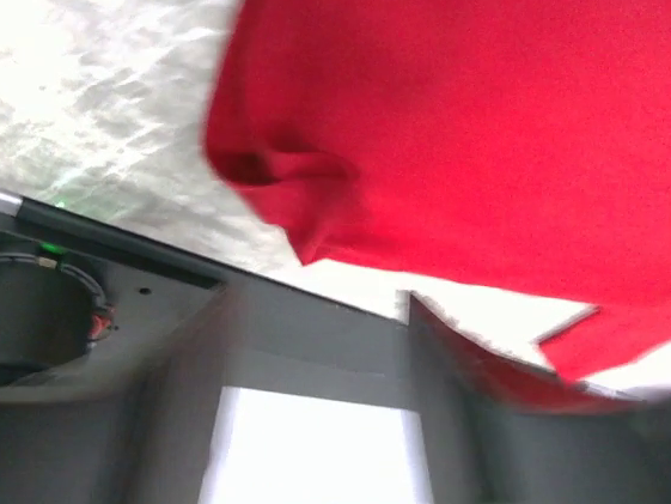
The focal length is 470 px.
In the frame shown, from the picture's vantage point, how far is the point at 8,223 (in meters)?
0.211

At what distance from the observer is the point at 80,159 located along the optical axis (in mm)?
198

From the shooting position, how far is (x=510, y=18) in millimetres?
187

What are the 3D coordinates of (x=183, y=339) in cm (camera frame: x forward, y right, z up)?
(10.6, -3.4, -2.0)

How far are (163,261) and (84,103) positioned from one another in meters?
0.100

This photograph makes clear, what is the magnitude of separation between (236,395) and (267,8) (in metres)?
0.316

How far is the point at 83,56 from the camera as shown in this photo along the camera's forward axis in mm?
166

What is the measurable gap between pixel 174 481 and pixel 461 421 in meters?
0.063

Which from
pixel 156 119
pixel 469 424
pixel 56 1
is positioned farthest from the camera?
pixel 156 119

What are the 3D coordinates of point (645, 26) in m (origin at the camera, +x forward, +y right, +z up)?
(0.202, 0.137, 0.100)

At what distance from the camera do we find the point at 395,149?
225 mm

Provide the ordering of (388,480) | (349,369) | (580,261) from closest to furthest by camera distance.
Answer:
(580,261)
(349,369)
(388,480)

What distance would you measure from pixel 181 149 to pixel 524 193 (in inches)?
7.33

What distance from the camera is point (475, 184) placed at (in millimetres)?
253

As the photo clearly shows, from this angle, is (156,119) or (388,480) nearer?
(156,119)

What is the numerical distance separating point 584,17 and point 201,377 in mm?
204

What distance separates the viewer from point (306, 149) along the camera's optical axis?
8.44 inches

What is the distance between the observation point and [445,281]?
13.22 inches

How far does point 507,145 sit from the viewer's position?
0.237 meters

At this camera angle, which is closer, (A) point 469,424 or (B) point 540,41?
(A) point 469,424

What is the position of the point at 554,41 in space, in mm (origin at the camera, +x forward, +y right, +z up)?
(198, 95, 91)

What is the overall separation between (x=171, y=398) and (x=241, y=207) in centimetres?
15.0
